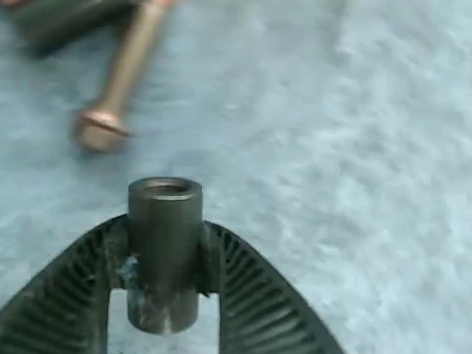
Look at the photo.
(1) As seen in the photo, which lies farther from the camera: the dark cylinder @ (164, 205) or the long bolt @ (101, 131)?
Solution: long bolt
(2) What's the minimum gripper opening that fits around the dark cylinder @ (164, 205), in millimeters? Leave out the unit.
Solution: 16
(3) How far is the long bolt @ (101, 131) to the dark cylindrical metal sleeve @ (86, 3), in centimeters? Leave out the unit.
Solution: 3.7
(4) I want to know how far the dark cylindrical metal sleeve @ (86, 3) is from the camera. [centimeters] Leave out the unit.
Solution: 13.4
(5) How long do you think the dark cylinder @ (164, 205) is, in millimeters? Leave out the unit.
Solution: 38
